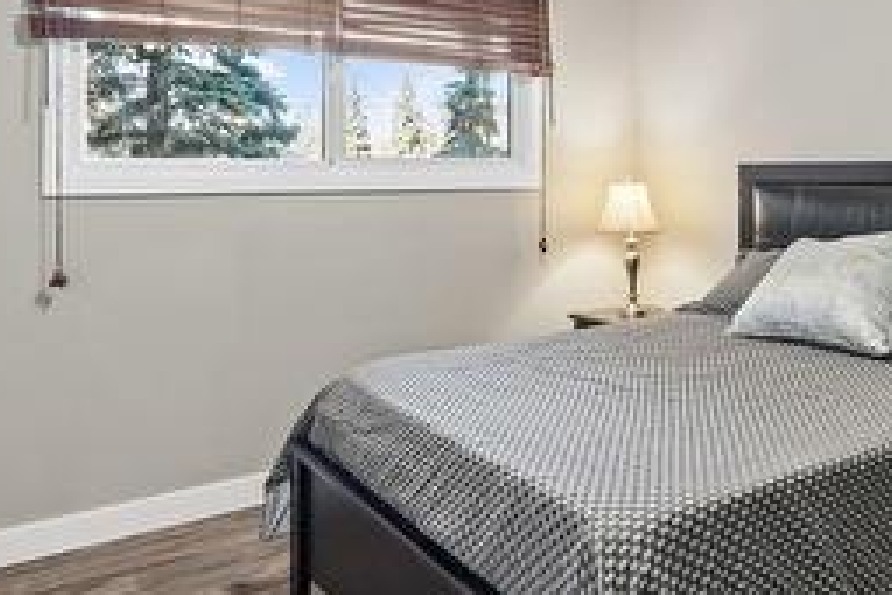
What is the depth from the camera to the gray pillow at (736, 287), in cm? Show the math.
Edge pixels: (702, 313), (779, 249)
True size parallel to the image plane ≈ 38.0 cm
Size in the image = √((779 - 702)² + (313 - 249)²) = 100 px
Focal length ≈ 830 px
Distance = focal length · true size / size in the image = 830 · 38.0 / 100 = 315.4 cm
